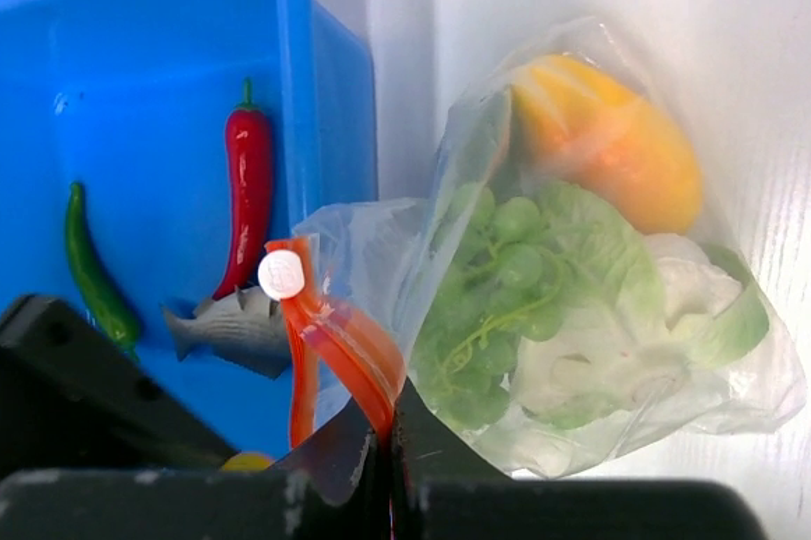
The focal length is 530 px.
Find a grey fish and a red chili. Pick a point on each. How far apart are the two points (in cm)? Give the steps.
Grey fish: pixel (239, 324), depth ≈ 41.2 cm
Red chili: pixel (249, 131), depth ≈ 37.1 cm
Offset across the image ≈ 13.6 cm
Depth offset = 41.2 − 37.1 = 4.1 cm
Total distance = √(offset across the image² + depth offset²) = √(13.6² + 4.1²) = 14.2 cm
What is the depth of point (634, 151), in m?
0.286
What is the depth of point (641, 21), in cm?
29.5
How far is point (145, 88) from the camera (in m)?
0.449
